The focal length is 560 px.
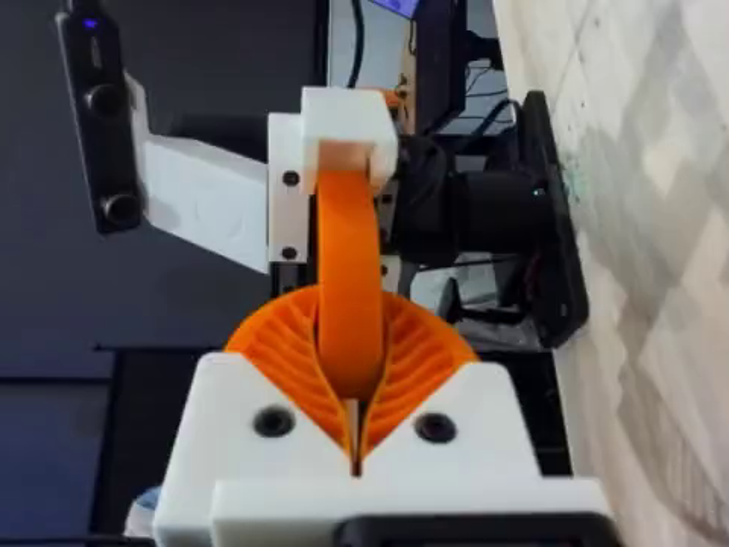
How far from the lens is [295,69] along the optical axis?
2.17 metres

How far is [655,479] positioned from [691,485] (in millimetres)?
28

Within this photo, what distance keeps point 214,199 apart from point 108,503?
141.4 cm

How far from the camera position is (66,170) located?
195.3 cm

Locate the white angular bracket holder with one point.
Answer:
(330, 152)

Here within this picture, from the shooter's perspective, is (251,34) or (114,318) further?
(251,34)

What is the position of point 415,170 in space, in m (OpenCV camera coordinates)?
(0.030, -0.062, 0.337)

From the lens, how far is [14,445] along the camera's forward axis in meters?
1.69

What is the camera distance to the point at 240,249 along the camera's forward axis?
29.5cm

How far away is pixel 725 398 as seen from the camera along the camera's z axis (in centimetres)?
23.1

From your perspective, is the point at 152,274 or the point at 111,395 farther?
the point at 152,274

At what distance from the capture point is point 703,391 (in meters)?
0.24

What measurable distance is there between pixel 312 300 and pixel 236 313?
5.861ft

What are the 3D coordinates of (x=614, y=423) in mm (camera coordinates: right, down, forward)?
(138, 83, 315)

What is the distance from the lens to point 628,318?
0.30 m

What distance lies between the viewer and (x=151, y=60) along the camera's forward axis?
6.936ft

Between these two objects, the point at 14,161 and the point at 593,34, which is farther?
the point at 14,161

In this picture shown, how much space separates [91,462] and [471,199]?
173.8 cm
